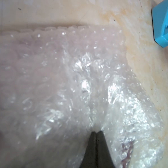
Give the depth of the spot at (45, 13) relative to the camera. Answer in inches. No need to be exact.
4 inches

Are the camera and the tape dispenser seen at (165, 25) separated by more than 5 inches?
yes

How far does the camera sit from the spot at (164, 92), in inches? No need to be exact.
8 inches

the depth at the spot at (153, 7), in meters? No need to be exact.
0.24 meters

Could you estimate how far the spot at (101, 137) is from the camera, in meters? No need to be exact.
0.08 meters

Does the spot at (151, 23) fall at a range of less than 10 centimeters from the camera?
no

